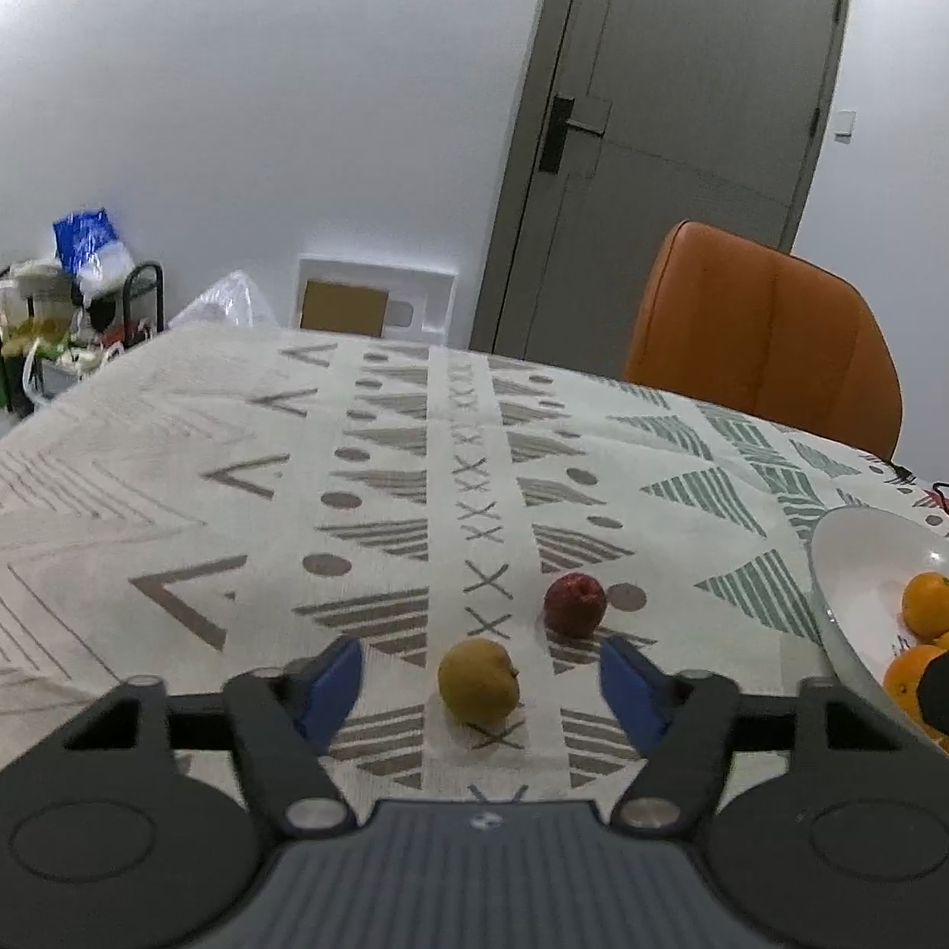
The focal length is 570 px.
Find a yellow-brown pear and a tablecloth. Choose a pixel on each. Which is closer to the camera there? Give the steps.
Yellow-brown pear: pixel (479, 680), depth ≈ 17.4 cm
Tablecloth: pixel (107, 491), depth ≈ 23.1 cm
Depths: 17.4 < 23.1
Answer: yellow-brown pear
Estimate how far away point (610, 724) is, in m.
0.188
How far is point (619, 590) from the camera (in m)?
0.243
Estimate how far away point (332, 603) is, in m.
0.202
